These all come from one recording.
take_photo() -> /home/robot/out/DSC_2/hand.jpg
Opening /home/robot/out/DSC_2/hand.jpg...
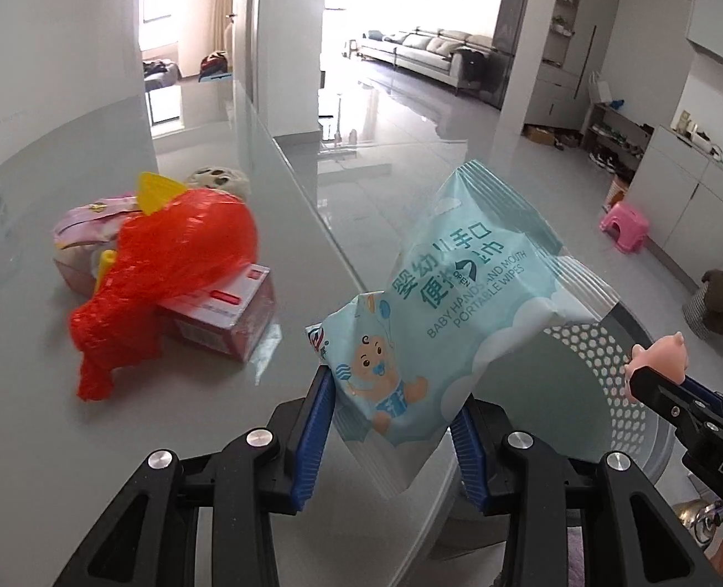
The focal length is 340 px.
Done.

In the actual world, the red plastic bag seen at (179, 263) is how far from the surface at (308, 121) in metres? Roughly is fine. 2.4 meters
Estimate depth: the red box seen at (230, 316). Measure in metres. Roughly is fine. 0.2 meters
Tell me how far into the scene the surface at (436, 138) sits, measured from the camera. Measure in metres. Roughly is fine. 2.6 meters
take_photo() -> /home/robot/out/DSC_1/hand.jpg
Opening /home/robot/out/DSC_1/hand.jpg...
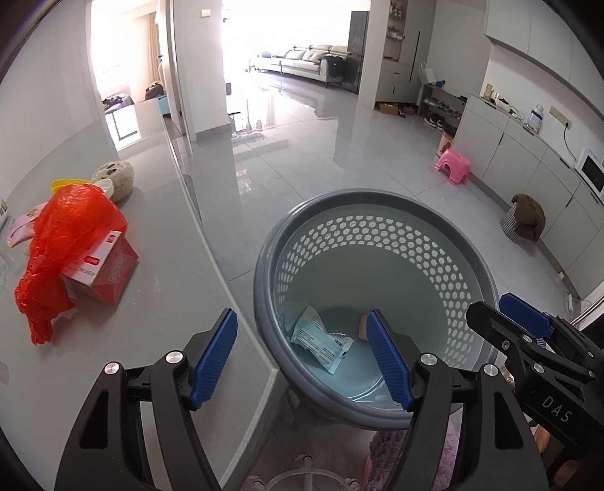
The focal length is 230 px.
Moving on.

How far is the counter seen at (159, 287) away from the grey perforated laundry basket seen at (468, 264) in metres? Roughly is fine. 0.3 meters
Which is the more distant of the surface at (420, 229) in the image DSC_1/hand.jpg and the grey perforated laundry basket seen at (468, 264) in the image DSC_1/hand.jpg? the surface at (420, 229) in the image DSC_1/hand.jpg
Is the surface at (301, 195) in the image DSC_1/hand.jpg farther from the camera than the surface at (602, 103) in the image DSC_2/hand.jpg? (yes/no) no
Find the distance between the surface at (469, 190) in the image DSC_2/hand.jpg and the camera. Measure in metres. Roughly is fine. 0.1 meters
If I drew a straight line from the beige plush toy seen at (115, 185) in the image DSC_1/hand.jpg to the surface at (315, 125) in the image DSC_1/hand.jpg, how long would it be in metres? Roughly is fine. 2.4 meters
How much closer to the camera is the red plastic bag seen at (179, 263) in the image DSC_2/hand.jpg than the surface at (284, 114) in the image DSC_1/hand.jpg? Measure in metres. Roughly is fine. 2.2 meters
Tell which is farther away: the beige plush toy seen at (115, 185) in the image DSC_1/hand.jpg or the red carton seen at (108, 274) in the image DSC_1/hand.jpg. the beige plush toy
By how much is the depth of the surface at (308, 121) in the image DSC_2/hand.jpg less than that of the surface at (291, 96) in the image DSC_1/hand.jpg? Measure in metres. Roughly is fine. 0.8 meters
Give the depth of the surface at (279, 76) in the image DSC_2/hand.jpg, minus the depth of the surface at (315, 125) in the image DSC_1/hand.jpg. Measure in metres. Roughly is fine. -0.3 meters
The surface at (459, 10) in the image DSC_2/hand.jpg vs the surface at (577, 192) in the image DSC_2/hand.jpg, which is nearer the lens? the surface at (577, 192) in the image DSC_2/hand.jpg
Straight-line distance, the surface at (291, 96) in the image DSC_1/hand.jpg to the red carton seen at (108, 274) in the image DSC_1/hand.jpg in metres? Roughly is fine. 3.8 meters
